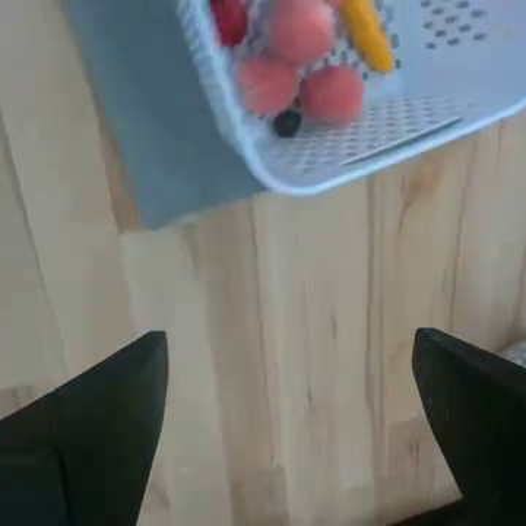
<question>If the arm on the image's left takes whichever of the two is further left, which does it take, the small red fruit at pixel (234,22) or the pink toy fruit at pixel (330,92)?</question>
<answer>The small red fruit.</answer>
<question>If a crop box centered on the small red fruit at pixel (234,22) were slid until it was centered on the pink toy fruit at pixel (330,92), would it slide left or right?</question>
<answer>Right.</answer>
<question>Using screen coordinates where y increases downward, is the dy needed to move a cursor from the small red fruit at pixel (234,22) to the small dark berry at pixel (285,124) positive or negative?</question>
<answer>Positive.</answer>
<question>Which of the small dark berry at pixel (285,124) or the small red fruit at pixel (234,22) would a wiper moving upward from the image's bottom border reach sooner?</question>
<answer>The small dark berry.</answer>
